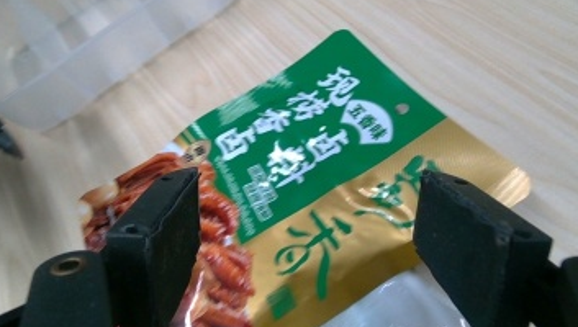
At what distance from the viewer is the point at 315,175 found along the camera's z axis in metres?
0.204

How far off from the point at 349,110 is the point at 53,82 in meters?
0.211

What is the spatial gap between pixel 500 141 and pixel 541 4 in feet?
0.371

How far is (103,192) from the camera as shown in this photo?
249 millimetres

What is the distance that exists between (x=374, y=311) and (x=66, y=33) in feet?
1.200

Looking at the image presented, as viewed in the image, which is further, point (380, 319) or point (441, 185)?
point (380, 319)

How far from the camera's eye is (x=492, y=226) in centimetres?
7.3

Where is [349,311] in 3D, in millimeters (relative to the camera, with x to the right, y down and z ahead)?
(26, 65, 157)

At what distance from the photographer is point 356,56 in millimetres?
241

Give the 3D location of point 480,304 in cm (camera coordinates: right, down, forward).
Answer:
(4.0, 2.9, 7.5)

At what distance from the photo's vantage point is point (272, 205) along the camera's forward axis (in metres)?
0.200

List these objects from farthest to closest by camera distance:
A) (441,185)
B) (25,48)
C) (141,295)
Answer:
(25,48) > (441,185) > (141,295)

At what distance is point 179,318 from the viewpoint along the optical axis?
0.179m

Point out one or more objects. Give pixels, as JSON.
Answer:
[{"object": "clear plastic tray", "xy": [81, 35]}]

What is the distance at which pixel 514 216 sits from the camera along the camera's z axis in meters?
0.076

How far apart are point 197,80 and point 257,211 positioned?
13.4cm

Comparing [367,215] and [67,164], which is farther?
[67,164]

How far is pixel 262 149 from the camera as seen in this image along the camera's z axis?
22.2cm
